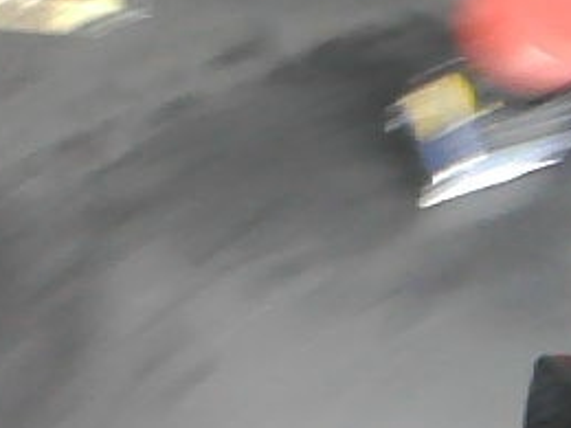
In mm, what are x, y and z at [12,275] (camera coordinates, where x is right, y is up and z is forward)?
(-79, -18, 313)

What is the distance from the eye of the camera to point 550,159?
33.7 centimetres

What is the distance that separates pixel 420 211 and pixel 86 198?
10.1 cm

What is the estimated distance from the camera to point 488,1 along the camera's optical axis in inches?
11.03

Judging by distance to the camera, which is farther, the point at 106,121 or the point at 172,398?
the point at 106,121

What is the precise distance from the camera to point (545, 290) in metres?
0.33

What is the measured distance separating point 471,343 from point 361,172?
0.199ft

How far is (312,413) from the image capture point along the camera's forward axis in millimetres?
307

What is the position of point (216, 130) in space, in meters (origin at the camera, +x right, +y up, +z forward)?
(-0.021, 0.026, 0.338)

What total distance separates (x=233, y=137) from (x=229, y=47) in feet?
0.11

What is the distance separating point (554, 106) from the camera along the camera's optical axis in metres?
0.31

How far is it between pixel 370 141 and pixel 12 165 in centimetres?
11.1

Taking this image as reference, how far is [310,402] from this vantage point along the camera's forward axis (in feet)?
1.01

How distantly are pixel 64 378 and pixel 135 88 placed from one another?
95 mm

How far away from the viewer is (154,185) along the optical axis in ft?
1.08

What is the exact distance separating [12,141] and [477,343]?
0.495ft

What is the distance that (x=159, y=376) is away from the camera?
30.6 centimetres

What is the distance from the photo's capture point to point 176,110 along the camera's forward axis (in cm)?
33.9

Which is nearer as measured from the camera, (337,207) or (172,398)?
(172,398)

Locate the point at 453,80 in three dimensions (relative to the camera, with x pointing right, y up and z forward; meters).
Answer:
(0.048, 0.038, 0.314)
